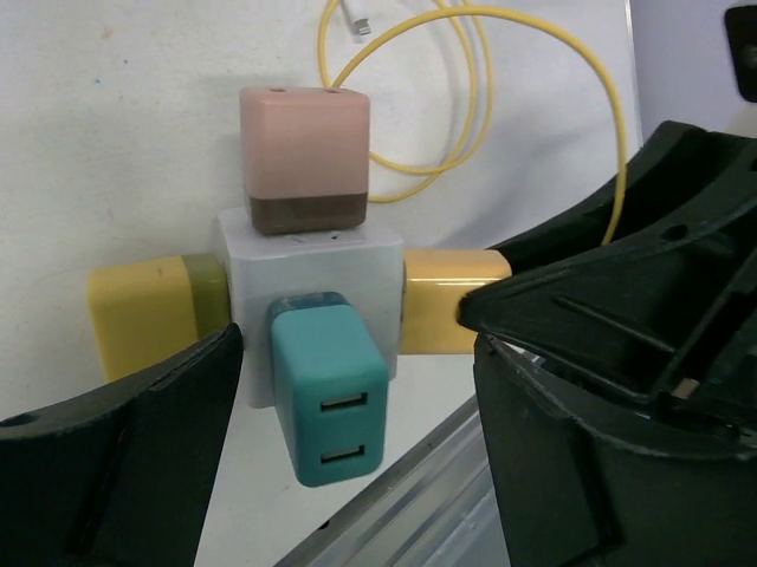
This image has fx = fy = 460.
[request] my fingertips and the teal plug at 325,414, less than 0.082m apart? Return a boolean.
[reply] True
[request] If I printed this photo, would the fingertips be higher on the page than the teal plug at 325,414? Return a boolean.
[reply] True
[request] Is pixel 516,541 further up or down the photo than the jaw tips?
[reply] Down
